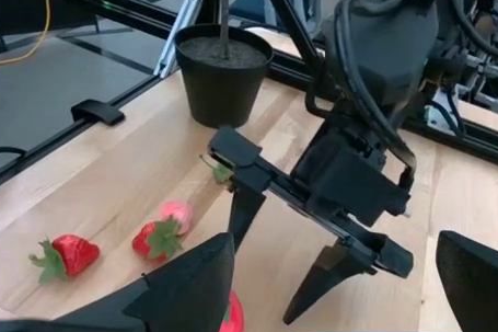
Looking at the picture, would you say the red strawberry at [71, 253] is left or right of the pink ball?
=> left
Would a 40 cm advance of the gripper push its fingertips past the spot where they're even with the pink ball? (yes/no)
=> yes
